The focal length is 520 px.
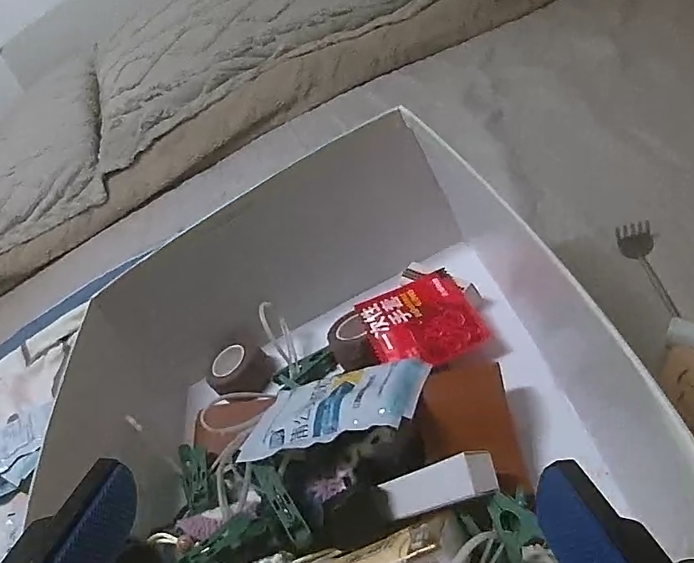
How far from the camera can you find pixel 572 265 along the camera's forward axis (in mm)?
337

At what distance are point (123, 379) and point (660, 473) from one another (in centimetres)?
32.4

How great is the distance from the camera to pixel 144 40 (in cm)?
81.7

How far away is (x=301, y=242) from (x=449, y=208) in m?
0.101

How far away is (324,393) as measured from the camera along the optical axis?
27.0 centimetres

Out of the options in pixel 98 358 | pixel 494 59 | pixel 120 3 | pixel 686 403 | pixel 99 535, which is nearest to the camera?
pixel 99 535

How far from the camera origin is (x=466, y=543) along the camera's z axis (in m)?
0.166

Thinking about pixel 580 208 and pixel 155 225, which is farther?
pixel 155 225

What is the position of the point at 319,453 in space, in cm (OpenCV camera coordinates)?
(-1.3, 8.3, 24.0)

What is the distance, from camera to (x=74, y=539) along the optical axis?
0.075 m

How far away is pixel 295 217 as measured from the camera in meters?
0.334

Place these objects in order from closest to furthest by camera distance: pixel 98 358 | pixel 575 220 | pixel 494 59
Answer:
pixel 98 358 < pixel 575 220 < pixel 494 59

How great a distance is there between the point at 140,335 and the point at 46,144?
672 mm

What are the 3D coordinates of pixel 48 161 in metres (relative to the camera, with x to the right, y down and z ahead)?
(-0.534, -0.226, 0.804)

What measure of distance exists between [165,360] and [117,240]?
16.93 inches

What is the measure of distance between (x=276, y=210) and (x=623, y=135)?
32.6 cm

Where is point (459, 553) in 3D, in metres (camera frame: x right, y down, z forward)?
(0.040, 0.095, 0.161)

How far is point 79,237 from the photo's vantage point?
801 millimetres

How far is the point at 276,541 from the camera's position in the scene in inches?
8.84

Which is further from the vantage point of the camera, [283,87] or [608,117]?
[283,87]

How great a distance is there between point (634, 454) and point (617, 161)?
1.076 ft

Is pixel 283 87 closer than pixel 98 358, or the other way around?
pixel 98 358

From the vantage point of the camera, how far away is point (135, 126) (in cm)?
78.9
